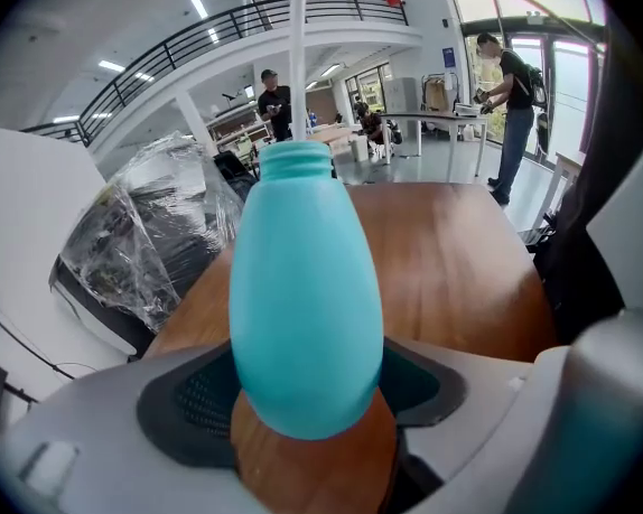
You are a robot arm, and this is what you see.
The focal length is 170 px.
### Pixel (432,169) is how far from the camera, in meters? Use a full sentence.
Pixel (432,169) has a depth from the camera of 2.066 meters.

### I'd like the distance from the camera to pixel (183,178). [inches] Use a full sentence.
The range from the camera to pixel (183,178) is 14.2 inches.

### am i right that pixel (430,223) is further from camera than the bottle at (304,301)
yes

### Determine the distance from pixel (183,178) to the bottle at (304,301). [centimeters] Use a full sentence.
In the real scene, pixel (183,178) and the bottle at (304,301) are separated by 54.3 centimeters, point to point.

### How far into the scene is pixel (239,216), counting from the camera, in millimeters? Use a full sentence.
The distance from the camera to pixel (239,216) is 658 millimeters.

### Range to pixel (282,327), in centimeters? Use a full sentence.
The z-distance from the camera to pixel (282,327) is 5.1 centimeters.

